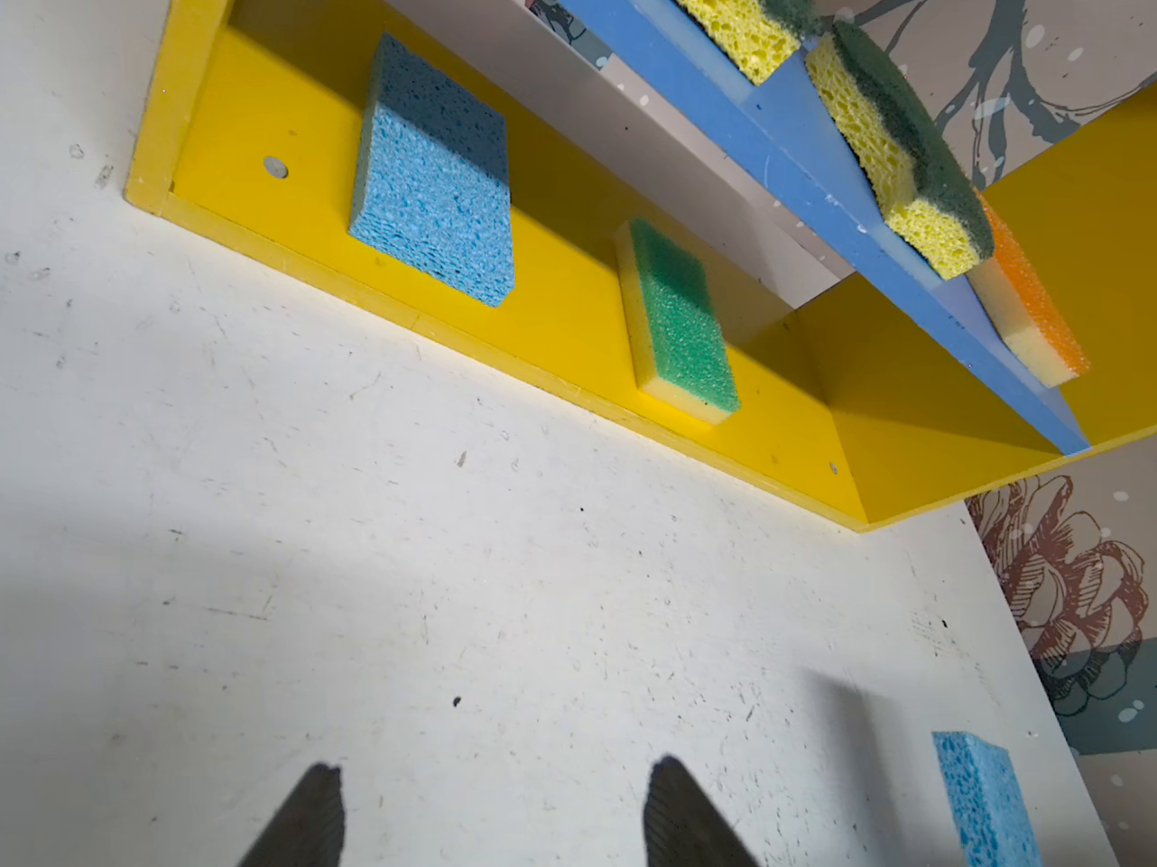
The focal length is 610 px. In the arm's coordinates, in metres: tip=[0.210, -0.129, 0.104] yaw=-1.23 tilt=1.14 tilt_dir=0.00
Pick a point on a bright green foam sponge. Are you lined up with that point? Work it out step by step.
Bright green foam sponge: pixel (685, 377)
Where the gripper would land if lowered straight down: (263, 817)
Gap right in the image: about 0.182 m
Gap up in the image: about 0.195 m
Image right, in the arm's axes = (cos(yaw), sin(yaw)) = (cos(-1.23), sin(-1.23)) = (0.334, -0.942)
Image up, in the arm's axes = (-sin(yaw), cos(yaw)) = (0.942, 0.334)
Move = gap right * image right + gap up * image up = 0.182 * (0.334, -0.942) + 0.195 * (0.942, 0.334) = (0.244, -0.106) m
Target = tip + move = (0.210, -0.129) + (0.244, -0.106) = (0.454, -0.235) m
Distance to move = sqrt(0.244^2 + (-0.106)^2) = 0.266 m
Lined up (within 0.02 m)? 0.266 >= 0.02, so no
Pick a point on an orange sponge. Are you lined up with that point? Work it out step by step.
Orange sponge: pixel (1022, 309)
Where the gripper would land if lowered straight down: (263, 817)
Gap right in the image: about 0.297 m
Gap up in the image: about 0.209 m
Image right, in the arm's axes = (cos(yaw), sin(yaw)) = (cos(-1.23), sin(-1.23)) = (0.334, -0.942)
Image up, in the arm's axes = (-sin(yaw), cos(yaw)) = (0.942, 0.334)
Move = gap right * image right + gap up * image up = 0.297 * (0.334, -0.942) + 0.209 * (0.942, 0.334) = (0.296, -0.210) m
Target = tip + move = (0.210, -0.129) + (0.296, -0.210) = (0.506, -0.339) m
Distance to move = sqrt(0.296^2 + (-0.210)^2) = 0.363 m
Lined up (within 0.02 m)? 0.363 >= 0.02, so no
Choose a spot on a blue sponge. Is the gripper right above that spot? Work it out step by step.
Blue sponge: pixel (432, 216)
Where the gripper would land if lowered straight down: (263, 817)
Gap right in the image: about 0.023 m
Gap up in the image: about 0.209 m
Image right, in the arm's axes = (cos(yaw), sin(yaw)) = (cos(-1.23), sin(-1.23)) = (0.334, -0.942)
Image up, in the arm's axes = (-sin(yaw), cos(yaw)) = (0.942, 0.334)
Move = gap right * image right + gap up * image up = 0.023 * (0.334, -0.942) + 0.209 * (0.942, 0.334) = (0.205, 0.048) m
Target = tip + move = (0.210, -0.129) + (0.205, 0.048) = (0.415, -0.081) m
Distance to move = sqrt(0.205^2 + 0.048^2) = 0.211 m
Lined up (within 0.02 m)? 0.211 >= 0.02, so no
